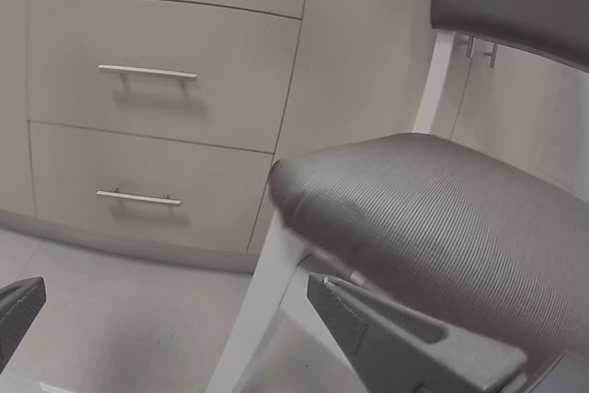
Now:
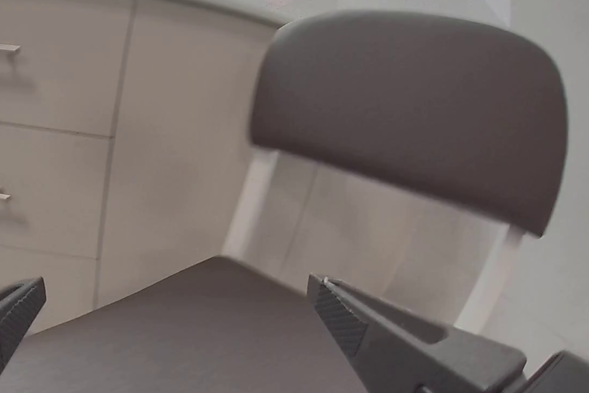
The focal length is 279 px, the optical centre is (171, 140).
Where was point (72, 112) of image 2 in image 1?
out of view
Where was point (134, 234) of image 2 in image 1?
[312, 124]
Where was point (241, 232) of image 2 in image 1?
[429, 109]
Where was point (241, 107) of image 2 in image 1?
[410, 0]
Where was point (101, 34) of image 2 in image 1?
out of view
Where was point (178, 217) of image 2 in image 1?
[354, 108]
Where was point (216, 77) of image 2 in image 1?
out of view
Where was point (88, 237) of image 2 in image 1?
[267, 126]
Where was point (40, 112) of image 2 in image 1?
out of view
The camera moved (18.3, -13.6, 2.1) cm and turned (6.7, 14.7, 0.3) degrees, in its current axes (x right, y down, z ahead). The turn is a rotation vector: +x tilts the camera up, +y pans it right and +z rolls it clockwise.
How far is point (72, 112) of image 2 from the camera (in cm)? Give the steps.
Same point in image 1: out of view, so can't triangulate
Depth by eye: about 40.6 cm
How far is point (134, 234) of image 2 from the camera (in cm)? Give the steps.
Same point in image 1: (312, 124)
Lens distortion: too large to triangulate
Depth by eye: about 47.1 cm
